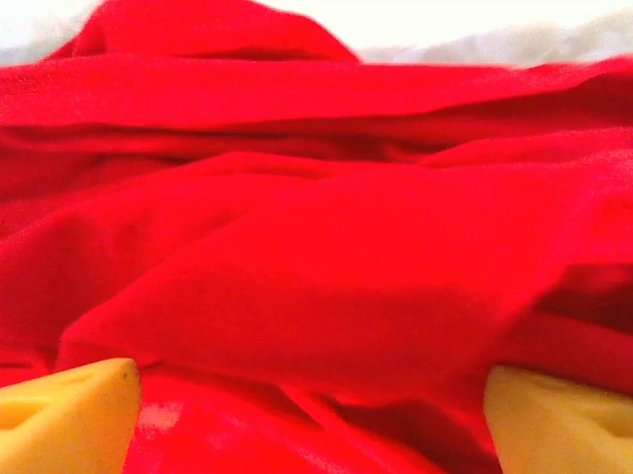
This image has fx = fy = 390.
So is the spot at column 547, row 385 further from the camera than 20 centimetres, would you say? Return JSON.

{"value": false}

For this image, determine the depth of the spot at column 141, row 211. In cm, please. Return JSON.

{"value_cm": 11.6}

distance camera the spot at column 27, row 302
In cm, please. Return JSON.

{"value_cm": 12.2}

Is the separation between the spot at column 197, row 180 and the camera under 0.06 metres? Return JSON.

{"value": false}

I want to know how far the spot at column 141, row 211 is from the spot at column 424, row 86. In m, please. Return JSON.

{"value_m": 0.095}

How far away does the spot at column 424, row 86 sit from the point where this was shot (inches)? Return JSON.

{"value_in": 4.8}

